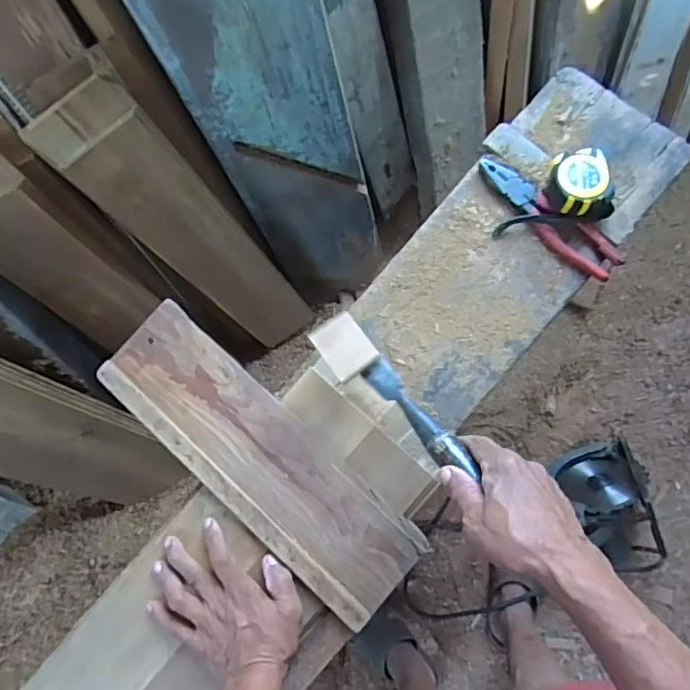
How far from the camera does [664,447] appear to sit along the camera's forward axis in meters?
1.159

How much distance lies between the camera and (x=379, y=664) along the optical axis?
1.182m

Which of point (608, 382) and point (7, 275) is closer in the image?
point (7, 275)

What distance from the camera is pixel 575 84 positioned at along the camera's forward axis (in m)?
0.662

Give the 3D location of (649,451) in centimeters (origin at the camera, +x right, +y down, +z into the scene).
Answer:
(63.3, 22.2, 116.9)

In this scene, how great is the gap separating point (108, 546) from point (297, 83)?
2.943 ft

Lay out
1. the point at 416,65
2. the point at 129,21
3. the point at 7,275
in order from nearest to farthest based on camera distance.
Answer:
the point at 129,21, the point at 7,275, the point at 416,65

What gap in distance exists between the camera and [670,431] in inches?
45.46

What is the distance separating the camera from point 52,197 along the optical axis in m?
0.693

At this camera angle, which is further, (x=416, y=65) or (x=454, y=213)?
(x=416, y=65)

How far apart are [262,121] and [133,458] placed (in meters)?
0.731

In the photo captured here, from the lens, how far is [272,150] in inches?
31.44

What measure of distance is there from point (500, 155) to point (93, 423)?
70.2cm

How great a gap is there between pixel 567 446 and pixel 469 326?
666 mm

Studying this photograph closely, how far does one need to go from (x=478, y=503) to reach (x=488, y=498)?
0.015 m

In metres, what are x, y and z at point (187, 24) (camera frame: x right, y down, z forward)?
(-0.171, -0.348, 0.609)

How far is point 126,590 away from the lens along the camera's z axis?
0.615 metres

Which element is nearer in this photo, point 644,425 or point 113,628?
point 113,628

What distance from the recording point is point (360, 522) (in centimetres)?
59.1

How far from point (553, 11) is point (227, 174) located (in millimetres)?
553

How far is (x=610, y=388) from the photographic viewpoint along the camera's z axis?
46.41 inches

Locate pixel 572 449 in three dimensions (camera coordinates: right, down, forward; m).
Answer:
(0.475, 0.219, 1.175)

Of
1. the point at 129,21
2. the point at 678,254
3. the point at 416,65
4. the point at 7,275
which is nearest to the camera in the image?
the point at 129,21
